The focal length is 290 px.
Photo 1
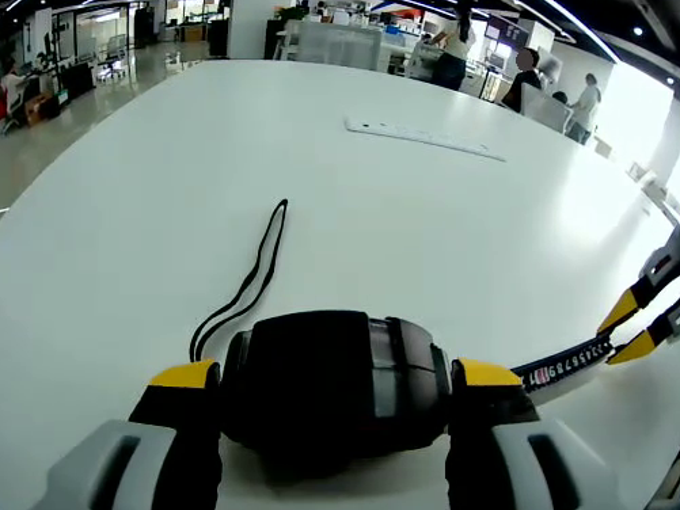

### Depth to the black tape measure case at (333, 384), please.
Approximately 7.7cm.

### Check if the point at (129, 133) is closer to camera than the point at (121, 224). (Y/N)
N

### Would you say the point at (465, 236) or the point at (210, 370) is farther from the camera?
The point at (465, 236) is farther.

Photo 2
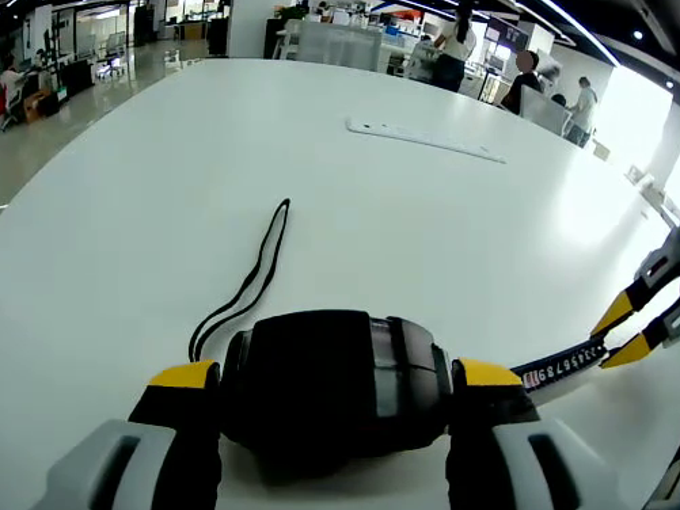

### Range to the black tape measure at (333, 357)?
8.0cm or so.

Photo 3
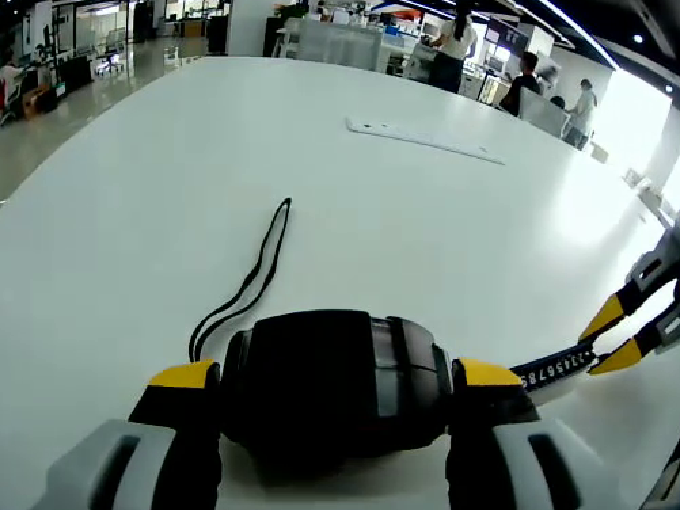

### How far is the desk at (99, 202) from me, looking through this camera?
Around 19.7cm.

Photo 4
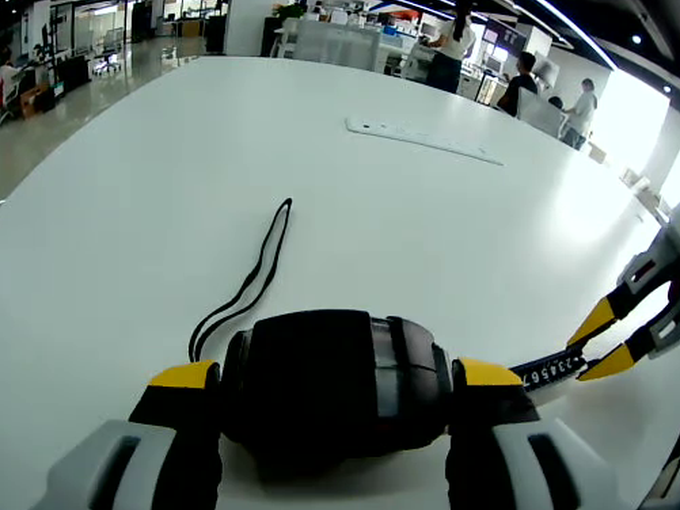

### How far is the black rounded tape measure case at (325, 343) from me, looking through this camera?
8.4cm.

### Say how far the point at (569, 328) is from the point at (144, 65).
Around 532.1cm, point to point.

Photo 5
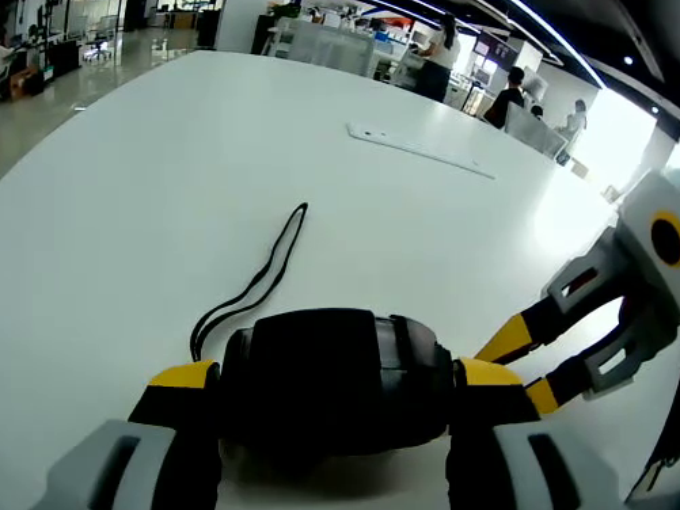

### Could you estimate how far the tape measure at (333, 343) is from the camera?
That's 8.2cm.

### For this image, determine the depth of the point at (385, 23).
440.9cm or so.

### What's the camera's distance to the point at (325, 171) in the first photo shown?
Around 29.5cm.

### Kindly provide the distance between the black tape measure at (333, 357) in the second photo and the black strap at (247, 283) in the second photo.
Roughly 11.4cm in a straight line.

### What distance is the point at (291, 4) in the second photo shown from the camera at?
About 347.2cm.

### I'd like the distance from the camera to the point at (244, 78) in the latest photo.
About 49.9cm.

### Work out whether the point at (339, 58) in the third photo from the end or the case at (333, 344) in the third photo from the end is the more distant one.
The point at (339, 58) in the third photo from the end, it's more distant.

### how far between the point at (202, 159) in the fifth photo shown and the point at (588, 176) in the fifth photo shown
573.4cm or so.

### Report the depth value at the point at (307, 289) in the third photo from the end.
Approximately 18.8cm.

